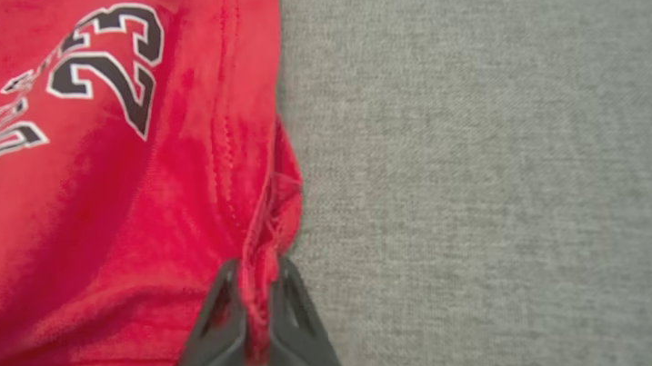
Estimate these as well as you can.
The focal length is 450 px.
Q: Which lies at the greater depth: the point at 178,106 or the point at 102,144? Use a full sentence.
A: Between the point at 178,106 and the point at 102,144, the more distant from the lens is the point at 178,106.
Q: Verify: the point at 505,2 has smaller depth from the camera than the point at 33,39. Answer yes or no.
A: No
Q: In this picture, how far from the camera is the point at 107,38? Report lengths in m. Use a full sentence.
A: Seen from the camera, the point at 107,38 lies at a depth of 0.109 meters.
